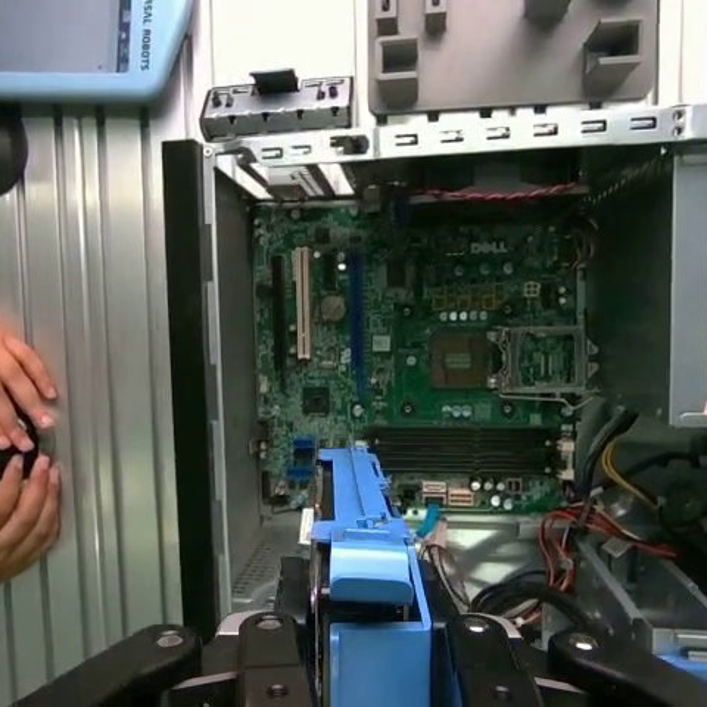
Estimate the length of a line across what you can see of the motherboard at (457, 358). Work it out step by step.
Actual span ≈ 24.6 cm
Endpoints: (257, 358), (588, 358)
Span in the image = 588 - 257 = 331 px
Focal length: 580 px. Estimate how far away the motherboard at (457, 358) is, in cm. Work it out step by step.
Distance = focal length * actual span / span in the image = 580 * 24.6 / 331 = 43.1 cm
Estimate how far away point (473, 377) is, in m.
0.440
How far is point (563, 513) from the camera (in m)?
0.414
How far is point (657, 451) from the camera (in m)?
0.433
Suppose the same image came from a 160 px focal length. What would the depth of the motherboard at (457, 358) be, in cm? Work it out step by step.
Distance = focal length * actual span / span in the image = 160 * 24.6 / 331 = 11.9 cm
